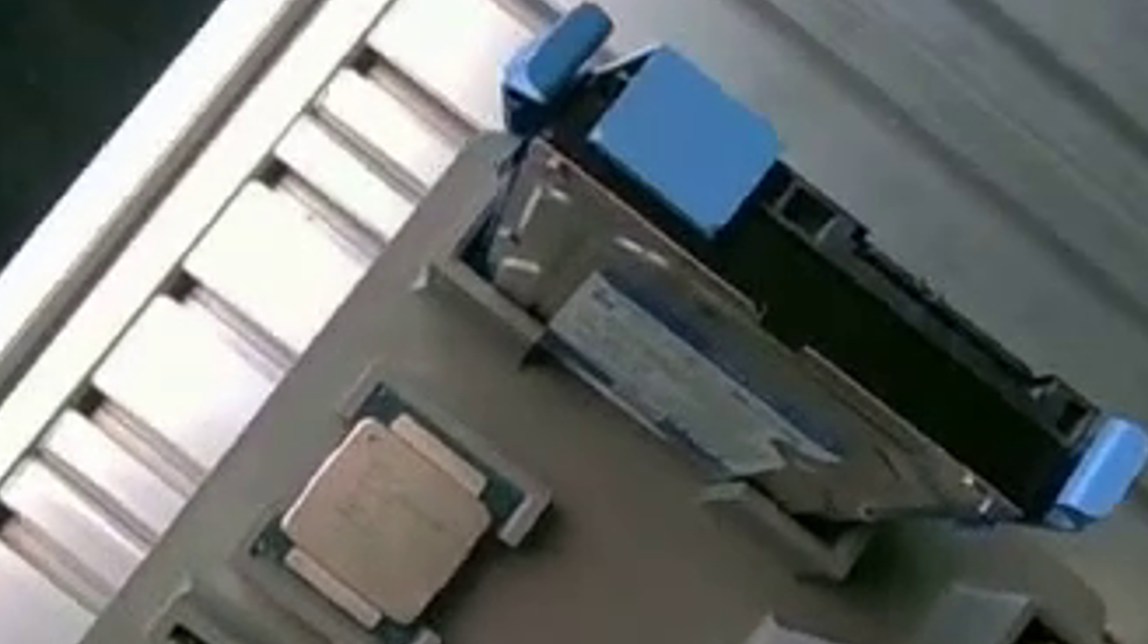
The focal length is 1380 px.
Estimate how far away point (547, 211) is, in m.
0.25
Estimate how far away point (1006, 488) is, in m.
0.22
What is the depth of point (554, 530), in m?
0.37
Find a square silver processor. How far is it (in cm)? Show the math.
Position in the image: (390, 516)
Edge pixels: (330, 596), (446, 447)
Size in pixels = √((446 - 330)² + (596 - 447)²) = 189 px
Physical size ≈ 4.8 cm
Depth = focal length · physical size / size in pixels = 1380 · 4.8 / 189 = 35.0 cm
